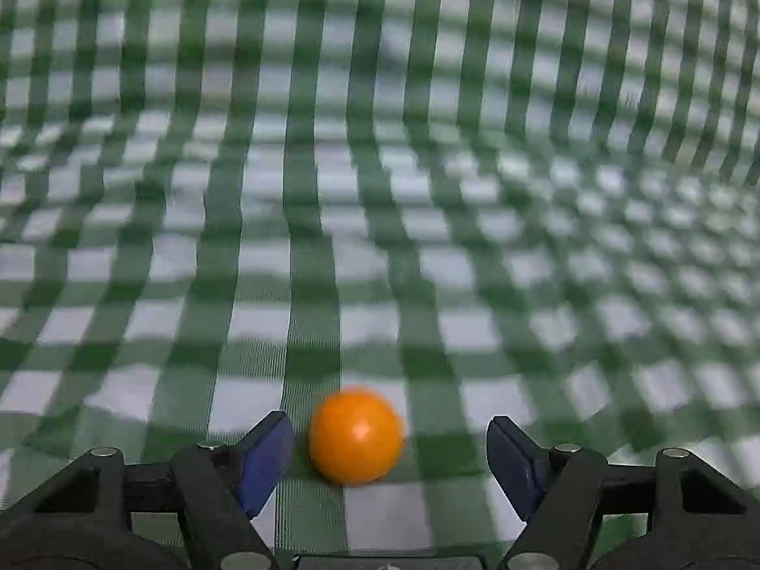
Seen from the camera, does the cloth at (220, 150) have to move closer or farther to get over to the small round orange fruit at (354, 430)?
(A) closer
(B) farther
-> (A) closer
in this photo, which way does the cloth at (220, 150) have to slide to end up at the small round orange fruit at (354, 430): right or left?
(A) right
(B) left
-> (A) right
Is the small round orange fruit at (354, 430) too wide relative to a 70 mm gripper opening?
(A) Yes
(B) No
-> (B) No
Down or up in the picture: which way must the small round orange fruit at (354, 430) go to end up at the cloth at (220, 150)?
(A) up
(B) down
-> (A) up
